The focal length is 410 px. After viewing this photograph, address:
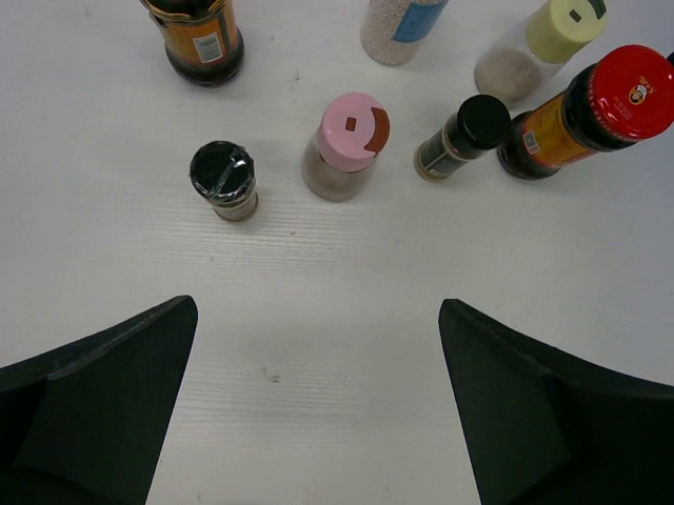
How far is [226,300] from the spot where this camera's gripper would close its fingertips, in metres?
0.227

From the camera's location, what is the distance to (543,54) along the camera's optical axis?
1.057 feet

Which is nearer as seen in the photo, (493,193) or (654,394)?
(654,394)

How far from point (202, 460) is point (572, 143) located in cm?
39.4

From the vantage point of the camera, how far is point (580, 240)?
1.332ft

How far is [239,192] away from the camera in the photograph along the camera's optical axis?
10.36 inches

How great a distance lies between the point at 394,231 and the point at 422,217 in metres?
0.031

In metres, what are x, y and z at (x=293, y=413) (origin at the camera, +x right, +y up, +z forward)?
(-0.034, -0.136, 0.360)

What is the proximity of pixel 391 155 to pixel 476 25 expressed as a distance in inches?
6.41

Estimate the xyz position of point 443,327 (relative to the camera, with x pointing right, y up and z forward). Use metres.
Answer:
(0.040, -0.024, 0.146)

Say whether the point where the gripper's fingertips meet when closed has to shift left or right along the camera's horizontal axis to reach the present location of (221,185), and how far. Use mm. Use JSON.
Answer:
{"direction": "left", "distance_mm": 65}

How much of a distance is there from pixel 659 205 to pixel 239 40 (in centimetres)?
44.3

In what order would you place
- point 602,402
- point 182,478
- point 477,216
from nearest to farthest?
point 602,402
point 182,478
point 477,216

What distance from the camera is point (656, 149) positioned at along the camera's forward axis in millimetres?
424

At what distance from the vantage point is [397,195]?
0.384 m

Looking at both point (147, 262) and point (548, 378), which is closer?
point (548, 378)

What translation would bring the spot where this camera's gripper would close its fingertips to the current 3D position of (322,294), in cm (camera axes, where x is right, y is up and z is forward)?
(-0.3, -1.4, 22.0)

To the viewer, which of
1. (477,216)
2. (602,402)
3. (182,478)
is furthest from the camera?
(477,216)

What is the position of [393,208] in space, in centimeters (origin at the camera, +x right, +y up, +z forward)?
(5.7, 4.7, 38.3)

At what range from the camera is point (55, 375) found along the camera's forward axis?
0.078 m

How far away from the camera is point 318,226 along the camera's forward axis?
0.373 metres

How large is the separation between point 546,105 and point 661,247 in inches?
8.56

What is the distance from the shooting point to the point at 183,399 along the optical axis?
1.145 feet

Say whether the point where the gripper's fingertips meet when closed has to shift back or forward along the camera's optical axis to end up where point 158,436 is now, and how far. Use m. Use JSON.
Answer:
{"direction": "back", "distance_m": 0.030}

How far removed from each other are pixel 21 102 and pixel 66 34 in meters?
0.072

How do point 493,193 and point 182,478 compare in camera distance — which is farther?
point 493,193

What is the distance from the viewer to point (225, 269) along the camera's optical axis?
360mm
